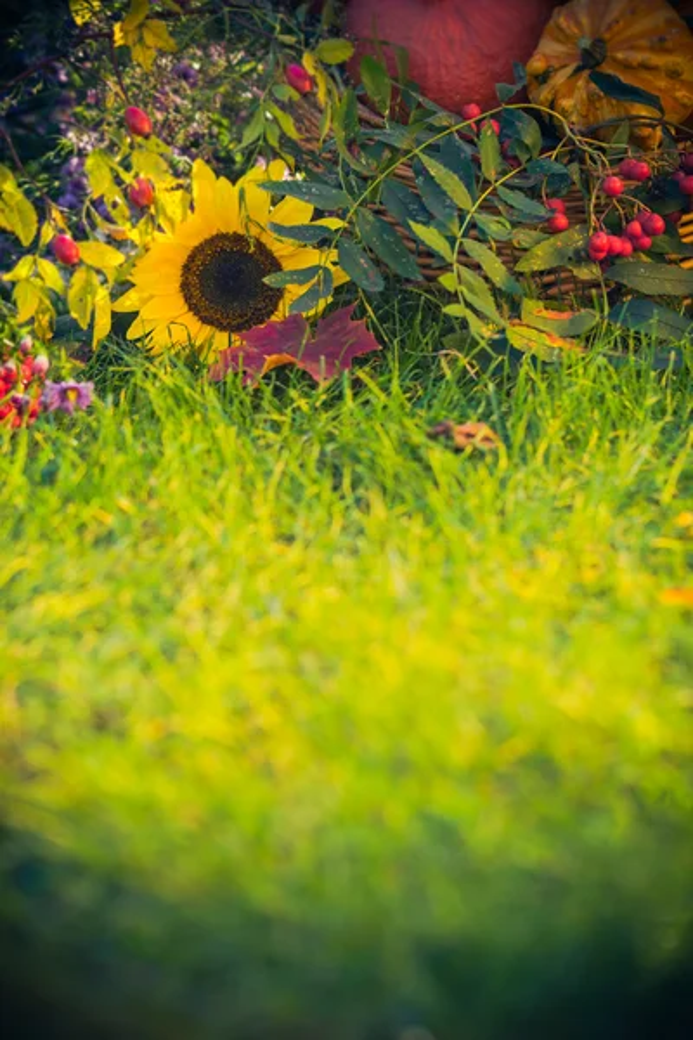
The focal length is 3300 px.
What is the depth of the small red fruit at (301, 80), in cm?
219.0
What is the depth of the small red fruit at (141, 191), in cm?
218.8
